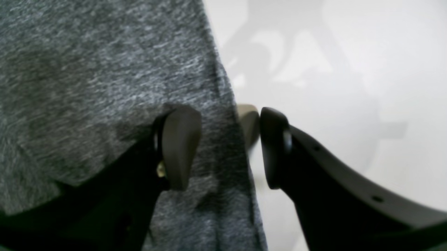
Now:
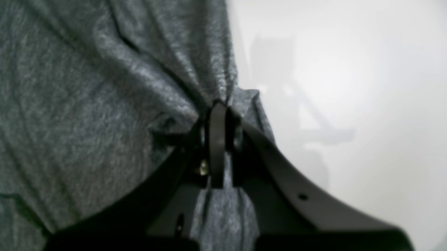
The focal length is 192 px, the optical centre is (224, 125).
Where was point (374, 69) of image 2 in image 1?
[402, 151]
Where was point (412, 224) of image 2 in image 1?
out of view
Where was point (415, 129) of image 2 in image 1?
[443, 207]
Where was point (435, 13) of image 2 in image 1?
out of view
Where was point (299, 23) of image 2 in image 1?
[302, 110]
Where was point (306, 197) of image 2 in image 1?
on the gripper
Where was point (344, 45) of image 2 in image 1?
[365, 128]
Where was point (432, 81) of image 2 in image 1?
out of view
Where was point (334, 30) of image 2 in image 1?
[352, 113]
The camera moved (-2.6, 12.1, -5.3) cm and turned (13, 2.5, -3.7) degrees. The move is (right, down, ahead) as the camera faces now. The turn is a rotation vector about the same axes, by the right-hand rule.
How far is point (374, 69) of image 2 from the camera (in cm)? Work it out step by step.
Same point in image 1: (402, 151)
Lens distortion: small
Corrected for the turn = (402, 151) rotated by (-13, -2.5, 3.7) degrees = (394, 207)
Shift in y = 207 − 69 = 138 px
Pixels from centre = 207 − 125 = 82 px
Depth = (focal length × move down − pixels from centre × move ahead) ÷ shift = (192 × 12.1 − 82 × (-5.3)) ÷ 138 = (2323.2 − (-434.6)) ÷ 138 = 2757.8 ÷ 138 = 20.0 cm
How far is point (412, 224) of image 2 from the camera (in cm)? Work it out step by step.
Same point in image 1: out of view, so can't triangulate
Estimated depth ≈ 22.2 cm
